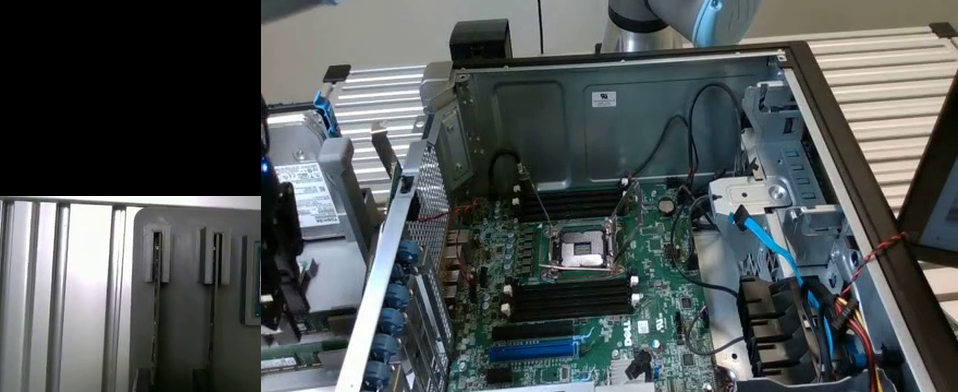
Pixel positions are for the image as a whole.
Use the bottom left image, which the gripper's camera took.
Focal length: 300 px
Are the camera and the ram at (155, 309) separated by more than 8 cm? yes
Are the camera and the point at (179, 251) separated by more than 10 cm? yes
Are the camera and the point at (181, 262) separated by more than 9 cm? yes
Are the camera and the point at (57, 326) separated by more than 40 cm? no
